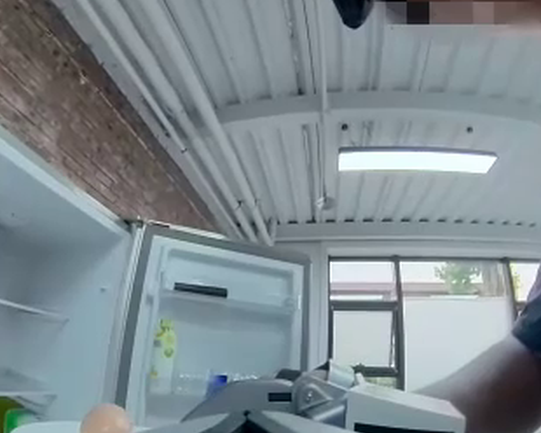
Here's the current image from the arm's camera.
How far does the camera sit from the surface at 149,194? Use a full sentence.
=> The estimated depth of the surface at 149,194 from the camera is 1.80 m.
Along the viewing direction, how far away is the surface at 227,178? Use a full sentence.
=> The surface at 227,178 is at a depth of 2.45 m.
what is distance of the surface at 449,248 to the camera
Use a full sentence.
=> Seen from the camera, the surface at 449,248 lies at a depth of 3.34 m.
How far do you reckon the surface at 154,241 is from the surface at 229,337? Use a full sentence.
=> The surface at 229,337 lies at a distance from the surface at 154,241 of about 0.31 m.
Is it more than 0.3 m from the camera to the surface at 154,241? Answer yes or no.
=> Yes
Is the surface at 285,140 more in the foreground than the surface at 123,184? Answer yes or no.
=> No
Could you estimate how far the surface at 229,337 is from the camera? Use a full sentence.
=> Along the camera's viewing axis, the surface at 229,337 is 0.57 m out.
